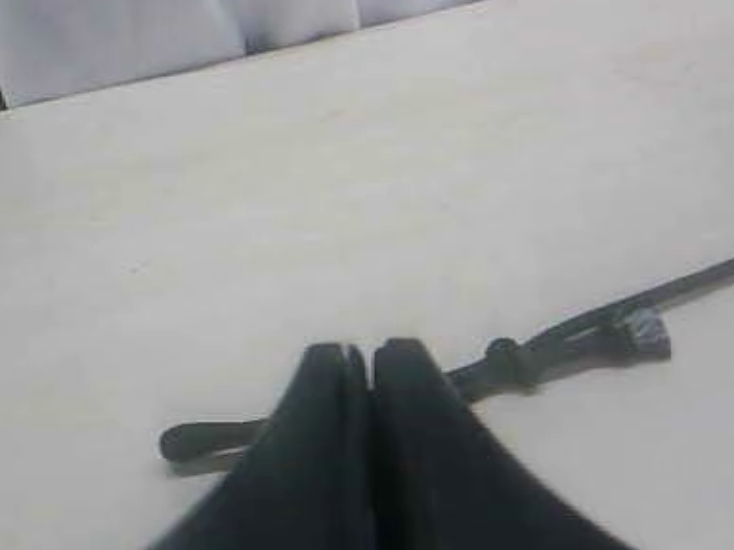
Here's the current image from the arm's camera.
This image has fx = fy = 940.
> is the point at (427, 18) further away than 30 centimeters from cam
Yep.
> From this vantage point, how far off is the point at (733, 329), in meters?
Depth: 0.376 meters.
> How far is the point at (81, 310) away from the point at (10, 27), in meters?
roughly 0.283 meters
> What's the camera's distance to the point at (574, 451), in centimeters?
Depth: 34.5 centimeters.
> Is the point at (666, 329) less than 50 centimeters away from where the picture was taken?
Yep.
